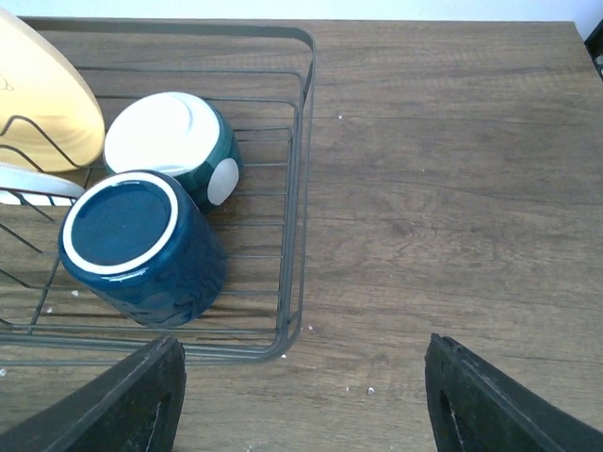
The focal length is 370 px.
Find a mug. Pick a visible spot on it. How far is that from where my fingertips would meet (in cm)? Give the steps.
Where the fingertips would meet: at (305, 358), depth ≈ 9.5 cm
Mug: at (137, 242), depth ≈ 21.2 cm
Forward = object depth - fingertip depth = 21.2 - 9.5 = 11.7 cm
Right of the fingertips ≈ -9.6 cm
Down from the fingertips ≈ -2.5 cm
Distance = √(forward² + right² + down²) = √(11.7² + (-9.6)² + (-2.5)²) = 15.3 cm
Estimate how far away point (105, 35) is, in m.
0.459
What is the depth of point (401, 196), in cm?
35.0
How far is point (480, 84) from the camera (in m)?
0.416
